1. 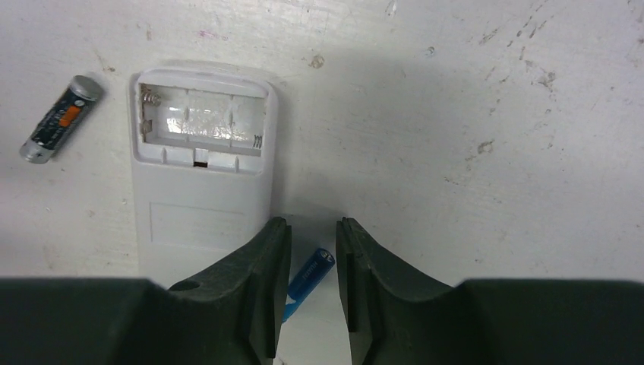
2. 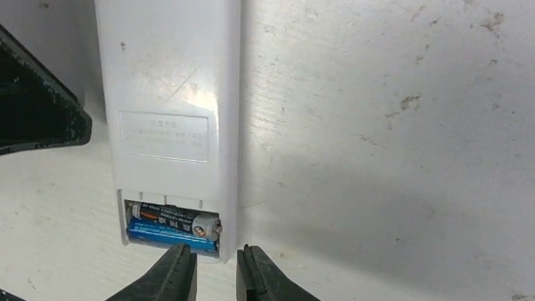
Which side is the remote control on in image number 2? left
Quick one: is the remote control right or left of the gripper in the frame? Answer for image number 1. left
